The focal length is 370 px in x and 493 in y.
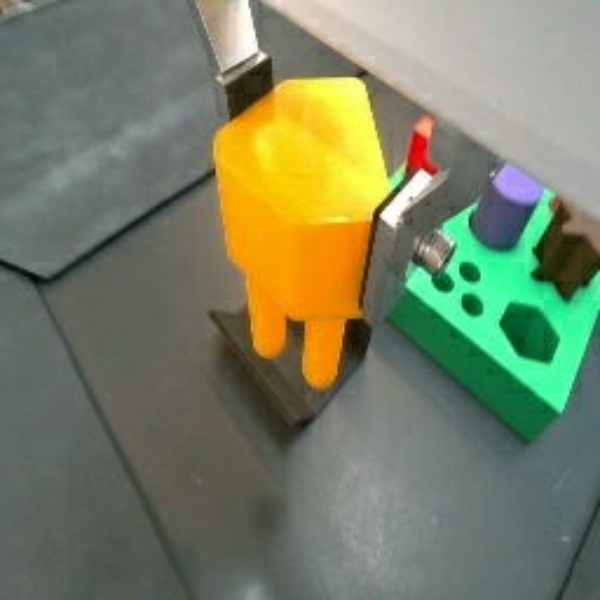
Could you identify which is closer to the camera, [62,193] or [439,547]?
[439,547]

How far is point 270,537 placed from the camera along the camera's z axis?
29.6 cm

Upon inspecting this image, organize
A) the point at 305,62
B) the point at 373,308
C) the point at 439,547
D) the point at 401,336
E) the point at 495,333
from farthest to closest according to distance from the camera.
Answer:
the point at 305,62 > the point at 401,336 > the point at 495,333 > the point at 439,547 > the point at 373,308

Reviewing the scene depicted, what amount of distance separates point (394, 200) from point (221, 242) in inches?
14.26

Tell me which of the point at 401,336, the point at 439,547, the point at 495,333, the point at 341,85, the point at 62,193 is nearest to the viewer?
the point at 341,85

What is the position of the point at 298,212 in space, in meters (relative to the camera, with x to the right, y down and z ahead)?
(0.002, -0.022, 0.120)

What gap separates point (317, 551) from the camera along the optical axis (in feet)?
0.959

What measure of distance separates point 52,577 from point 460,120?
28.6 cm

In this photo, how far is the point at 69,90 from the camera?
0.426 m

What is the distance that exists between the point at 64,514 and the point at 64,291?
219 mm

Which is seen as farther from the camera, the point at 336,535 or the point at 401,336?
the point at 401,336

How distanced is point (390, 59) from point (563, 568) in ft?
1.150

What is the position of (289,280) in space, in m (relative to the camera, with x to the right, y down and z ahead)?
(-0.001, -0.005, 0.135)

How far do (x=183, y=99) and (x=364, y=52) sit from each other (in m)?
0.469

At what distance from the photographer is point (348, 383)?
363 mm

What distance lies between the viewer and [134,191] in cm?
45.6

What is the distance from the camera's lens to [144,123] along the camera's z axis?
46.4 cm

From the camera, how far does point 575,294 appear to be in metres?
0.355

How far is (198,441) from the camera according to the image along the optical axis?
13.11 inches

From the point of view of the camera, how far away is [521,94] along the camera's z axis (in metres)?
0.060

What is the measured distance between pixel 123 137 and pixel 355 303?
419 mm

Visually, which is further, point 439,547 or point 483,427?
point 483,427

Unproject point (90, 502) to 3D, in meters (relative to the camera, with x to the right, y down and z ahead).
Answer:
(-0.153, 0.115, 0.272)
